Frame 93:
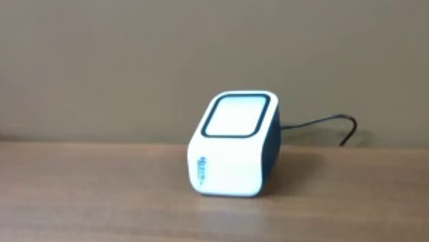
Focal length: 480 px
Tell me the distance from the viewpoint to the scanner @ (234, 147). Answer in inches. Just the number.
20.7
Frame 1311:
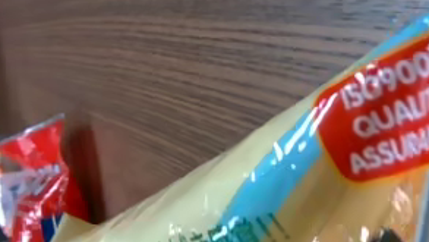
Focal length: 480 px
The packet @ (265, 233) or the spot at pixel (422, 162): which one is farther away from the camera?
packet @ (265, 233)
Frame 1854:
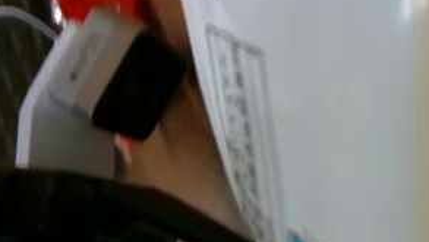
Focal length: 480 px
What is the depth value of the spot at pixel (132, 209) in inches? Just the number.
6.8
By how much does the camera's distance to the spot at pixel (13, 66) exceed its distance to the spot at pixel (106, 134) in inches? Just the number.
13.8
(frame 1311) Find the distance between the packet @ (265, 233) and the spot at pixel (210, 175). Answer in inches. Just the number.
0.9
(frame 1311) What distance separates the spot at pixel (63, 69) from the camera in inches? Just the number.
10.9
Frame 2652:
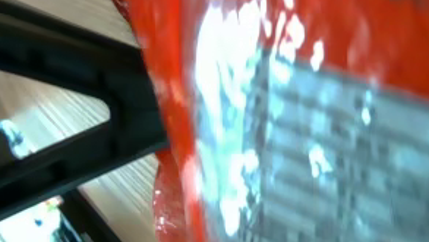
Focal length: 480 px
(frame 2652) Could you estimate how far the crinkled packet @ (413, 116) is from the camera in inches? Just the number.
1.9
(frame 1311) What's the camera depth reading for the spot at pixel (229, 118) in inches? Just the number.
5.3
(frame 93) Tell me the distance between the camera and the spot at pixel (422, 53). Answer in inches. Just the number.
21.5
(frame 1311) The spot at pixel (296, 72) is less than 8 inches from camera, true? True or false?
true
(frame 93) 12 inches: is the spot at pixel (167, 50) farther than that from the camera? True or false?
true
